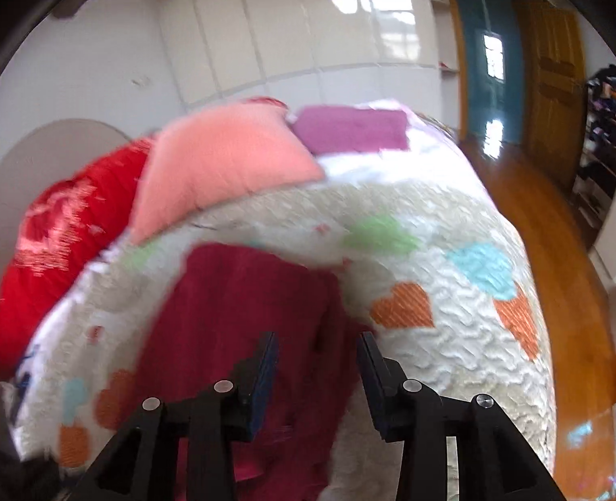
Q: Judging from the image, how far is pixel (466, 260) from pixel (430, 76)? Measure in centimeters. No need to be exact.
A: 179 cm.
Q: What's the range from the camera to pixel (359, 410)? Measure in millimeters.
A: 160 mm.
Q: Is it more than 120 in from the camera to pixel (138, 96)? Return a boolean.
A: False
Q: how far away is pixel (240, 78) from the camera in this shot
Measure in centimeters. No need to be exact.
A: 161 cm.
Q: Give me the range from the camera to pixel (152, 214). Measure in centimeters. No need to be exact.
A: 41 cm.
